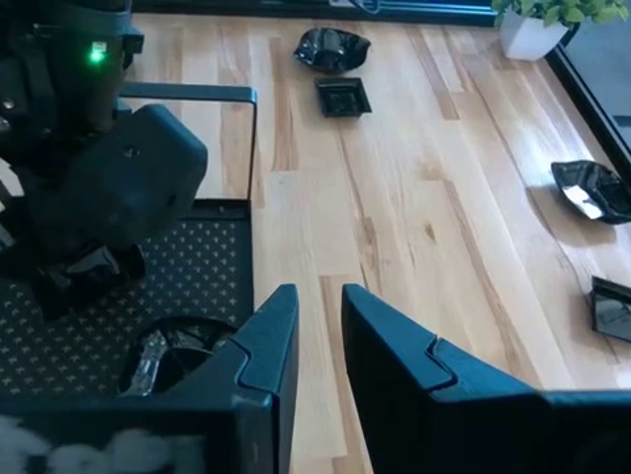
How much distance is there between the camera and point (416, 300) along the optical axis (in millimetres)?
417

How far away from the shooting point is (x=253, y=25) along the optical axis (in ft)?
1.963

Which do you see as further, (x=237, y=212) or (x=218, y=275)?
(x=237, y=212)

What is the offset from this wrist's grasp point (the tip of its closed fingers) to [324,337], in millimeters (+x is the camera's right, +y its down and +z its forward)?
(3, 71, 273)

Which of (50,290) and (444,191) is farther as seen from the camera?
(444,191)

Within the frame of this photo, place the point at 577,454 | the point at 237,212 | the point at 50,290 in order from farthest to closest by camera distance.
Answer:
the point at 237,212, the point at 50,290, the point at 577,454

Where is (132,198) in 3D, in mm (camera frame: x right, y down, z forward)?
(-84, -18, 190)

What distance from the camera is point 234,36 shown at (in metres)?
0.580

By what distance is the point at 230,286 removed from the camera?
391 mm

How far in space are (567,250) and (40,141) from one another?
50.0 centimetres

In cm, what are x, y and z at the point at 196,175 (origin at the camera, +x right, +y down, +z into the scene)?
(-6.0, -3.1, 21.1)

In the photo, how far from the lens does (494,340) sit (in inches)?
16.16

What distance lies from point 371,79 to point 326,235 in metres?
0.258

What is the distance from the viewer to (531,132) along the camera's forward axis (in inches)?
22.53

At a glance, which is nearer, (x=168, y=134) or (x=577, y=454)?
(x=577, y=454)

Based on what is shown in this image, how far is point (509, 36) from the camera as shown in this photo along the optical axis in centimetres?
63.5

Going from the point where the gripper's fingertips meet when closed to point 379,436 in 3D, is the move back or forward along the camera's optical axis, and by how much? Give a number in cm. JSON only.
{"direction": "back", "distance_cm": 2.7}

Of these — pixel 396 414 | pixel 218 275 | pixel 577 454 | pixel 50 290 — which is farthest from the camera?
pixel 218 275

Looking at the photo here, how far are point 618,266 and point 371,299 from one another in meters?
0.498

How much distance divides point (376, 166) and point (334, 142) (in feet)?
0.187

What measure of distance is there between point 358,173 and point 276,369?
436 millimetres

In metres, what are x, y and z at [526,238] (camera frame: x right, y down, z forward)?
(0.230, 0.002, 0.480)

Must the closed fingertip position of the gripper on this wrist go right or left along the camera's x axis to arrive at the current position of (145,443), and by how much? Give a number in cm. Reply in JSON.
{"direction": "left", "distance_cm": 1.7}

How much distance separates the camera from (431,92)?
1.908 ft

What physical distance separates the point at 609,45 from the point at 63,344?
2.875 metres

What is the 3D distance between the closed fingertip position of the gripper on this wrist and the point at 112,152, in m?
0.148

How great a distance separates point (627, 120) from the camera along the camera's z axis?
204.6 centimetres
